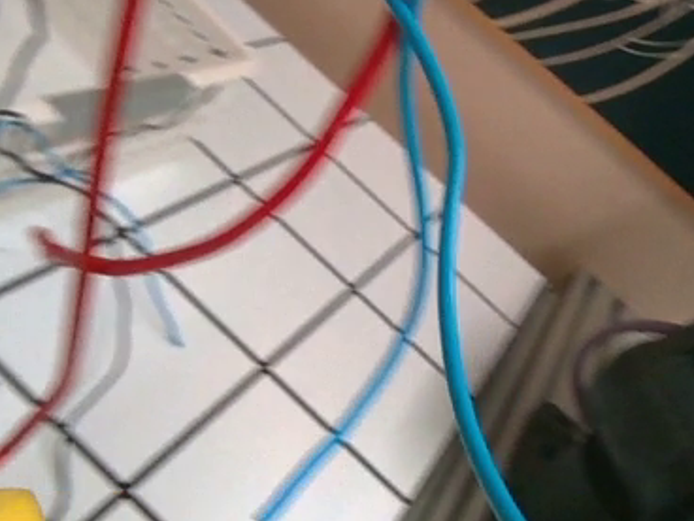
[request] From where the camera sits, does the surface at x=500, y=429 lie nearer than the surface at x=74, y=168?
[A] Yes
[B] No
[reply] B
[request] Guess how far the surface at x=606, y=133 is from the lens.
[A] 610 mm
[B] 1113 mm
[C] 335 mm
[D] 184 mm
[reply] A
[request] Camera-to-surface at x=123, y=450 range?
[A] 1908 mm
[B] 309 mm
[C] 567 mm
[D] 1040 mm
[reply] B
